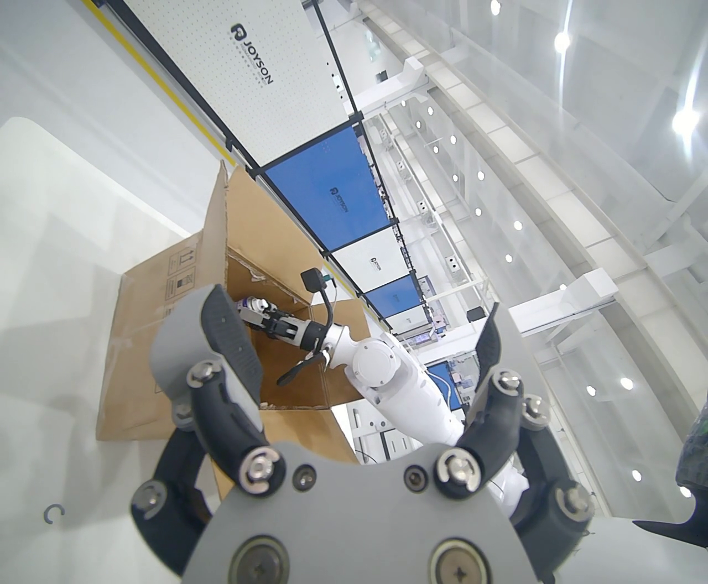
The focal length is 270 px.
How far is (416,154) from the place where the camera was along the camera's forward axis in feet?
22.771

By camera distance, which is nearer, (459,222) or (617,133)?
(617,133)

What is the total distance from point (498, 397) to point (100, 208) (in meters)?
0.568

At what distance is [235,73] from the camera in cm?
180.8

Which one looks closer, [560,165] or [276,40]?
[276,40]

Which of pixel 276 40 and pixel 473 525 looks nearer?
pixel 473 525

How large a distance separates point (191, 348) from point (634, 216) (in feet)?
19.050

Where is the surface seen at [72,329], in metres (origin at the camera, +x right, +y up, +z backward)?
(-0.356, -0.046, -0.303)

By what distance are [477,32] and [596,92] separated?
2605 millimetres

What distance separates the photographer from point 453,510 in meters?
0.051

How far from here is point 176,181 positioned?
1.455 meters

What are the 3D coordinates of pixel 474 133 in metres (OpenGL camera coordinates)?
(2.490, 3.502, -5.676)

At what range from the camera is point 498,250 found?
253.21 inches

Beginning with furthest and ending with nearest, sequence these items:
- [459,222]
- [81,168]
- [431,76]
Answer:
[459,222], [431,76], [81,168]

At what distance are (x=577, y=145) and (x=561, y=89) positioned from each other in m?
0.915

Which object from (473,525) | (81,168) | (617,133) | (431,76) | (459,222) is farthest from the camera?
(459,222)

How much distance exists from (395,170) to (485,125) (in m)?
2.092

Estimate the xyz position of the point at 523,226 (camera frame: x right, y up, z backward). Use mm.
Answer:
(3454, 1404, -5549)

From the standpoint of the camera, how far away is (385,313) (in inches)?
204.84

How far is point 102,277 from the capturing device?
1.178ft

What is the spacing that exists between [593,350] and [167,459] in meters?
7.066

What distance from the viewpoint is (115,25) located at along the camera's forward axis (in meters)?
1.404

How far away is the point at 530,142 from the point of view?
4.846 meters
